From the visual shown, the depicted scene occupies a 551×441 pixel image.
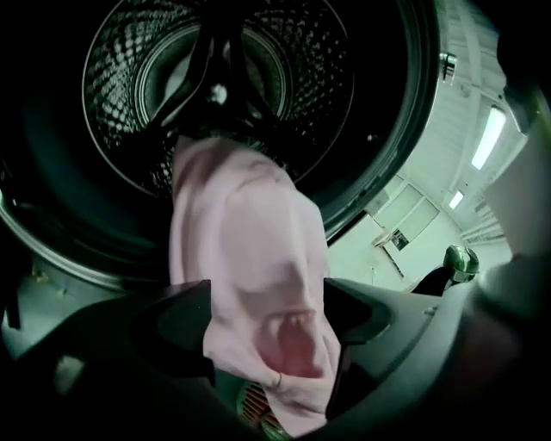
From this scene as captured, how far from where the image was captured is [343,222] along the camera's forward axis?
9.70 inches

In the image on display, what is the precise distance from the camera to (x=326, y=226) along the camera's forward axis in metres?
0.23

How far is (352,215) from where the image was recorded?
0.801 ft

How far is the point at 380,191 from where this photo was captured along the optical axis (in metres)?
0.21

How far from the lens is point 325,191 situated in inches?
8.03

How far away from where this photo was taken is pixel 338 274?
4.560 ft

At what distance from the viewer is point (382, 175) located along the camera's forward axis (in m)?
0.18
